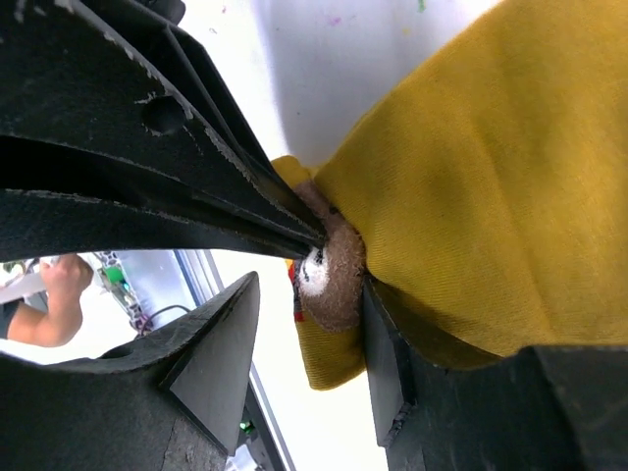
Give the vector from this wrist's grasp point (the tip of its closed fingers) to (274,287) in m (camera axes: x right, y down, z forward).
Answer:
(-0.023, 0.013, 0.078)

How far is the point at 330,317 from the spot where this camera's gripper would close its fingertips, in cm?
2.3

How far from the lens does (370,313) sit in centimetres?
11.7

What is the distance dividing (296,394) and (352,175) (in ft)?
0.667

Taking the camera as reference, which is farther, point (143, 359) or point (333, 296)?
point (333, 296)

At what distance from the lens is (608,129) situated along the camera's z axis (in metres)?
0.071

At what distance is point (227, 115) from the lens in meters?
0.124

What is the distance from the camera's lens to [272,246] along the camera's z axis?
0.388 feet

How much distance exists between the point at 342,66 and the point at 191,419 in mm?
104

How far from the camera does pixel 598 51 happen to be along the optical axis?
0.221 feet

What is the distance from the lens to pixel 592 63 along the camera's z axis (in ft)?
0.225

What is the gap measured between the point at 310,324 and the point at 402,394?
70mm

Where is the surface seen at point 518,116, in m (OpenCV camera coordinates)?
(0.042, -0.025, 0.081)

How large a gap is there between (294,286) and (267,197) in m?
0.047

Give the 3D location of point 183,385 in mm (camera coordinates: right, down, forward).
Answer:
(-26, 28, 71)

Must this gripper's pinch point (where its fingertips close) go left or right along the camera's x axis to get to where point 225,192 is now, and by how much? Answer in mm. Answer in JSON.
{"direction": "left", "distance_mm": 18}

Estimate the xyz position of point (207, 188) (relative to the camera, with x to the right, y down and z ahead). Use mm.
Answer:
(-26, -10, 89)

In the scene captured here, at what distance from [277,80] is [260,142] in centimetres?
3.3

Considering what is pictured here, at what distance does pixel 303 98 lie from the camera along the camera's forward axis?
0.139 m

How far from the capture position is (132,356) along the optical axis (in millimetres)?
73

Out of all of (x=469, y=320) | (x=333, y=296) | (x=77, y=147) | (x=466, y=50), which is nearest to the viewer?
(x=77, y=147)

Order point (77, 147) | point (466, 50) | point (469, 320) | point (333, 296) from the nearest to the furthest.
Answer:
1. point (77, 147)
2. point (466, 50)
3. point (469, 320)
4. point (333, 296)

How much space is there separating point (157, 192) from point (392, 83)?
69 mm

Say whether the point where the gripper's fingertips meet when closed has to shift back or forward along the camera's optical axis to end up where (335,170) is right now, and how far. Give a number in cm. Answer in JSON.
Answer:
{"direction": "back", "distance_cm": 2.2}

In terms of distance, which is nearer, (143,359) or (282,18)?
(143,359)

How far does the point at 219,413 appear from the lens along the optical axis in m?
0.094
